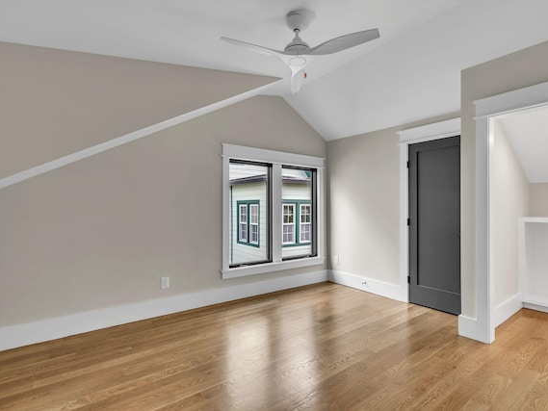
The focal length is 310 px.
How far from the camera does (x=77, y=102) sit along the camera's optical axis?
242 centimetres

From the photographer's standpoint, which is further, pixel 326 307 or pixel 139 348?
pixel 326 307

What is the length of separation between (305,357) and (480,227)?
191 cm

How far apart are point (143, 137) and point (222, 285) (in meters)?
2.00

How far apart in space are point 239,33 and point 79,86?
4.33 ft

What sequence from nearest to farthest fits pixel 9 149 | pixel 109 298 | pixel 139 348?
pixel 9 149
pixel 139 348
pixel 109 298

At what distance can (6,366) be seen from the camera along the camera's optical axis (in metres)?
2.42

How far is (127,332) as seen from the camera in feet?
9.99

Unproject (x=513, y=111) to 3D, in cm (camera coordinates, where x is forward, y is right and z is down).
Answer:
(253, 197, -77)

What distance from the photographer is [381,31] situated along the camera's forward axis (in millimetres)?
2701

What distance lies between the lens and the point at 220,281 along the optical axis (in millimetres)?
3911

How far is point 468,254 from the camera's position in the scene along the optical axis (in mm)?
2876

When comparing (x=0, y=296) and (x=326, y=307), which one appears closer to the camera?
(x=0, y=296)

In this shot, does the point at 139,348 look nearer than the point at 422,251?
Yes

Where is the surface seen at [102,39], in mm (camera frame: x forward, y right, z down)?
(2292, -1265, -1222)

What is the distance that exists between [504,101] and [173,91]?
9.36ft

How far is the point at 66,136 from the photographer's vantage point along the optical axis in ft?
7.84

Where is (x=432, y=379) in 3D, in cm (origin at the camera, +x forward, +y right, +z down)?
(217, 112, 123)

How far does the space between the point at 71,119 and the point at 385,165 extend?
3.55m

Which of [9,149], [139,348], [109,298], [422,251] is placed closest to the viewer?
[9,149]

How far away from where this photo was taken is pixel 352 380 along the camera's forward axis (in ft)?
7.12

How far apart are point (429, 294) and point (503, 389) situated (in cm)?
168

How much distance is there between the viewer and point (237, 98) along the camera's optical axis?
3473 mm
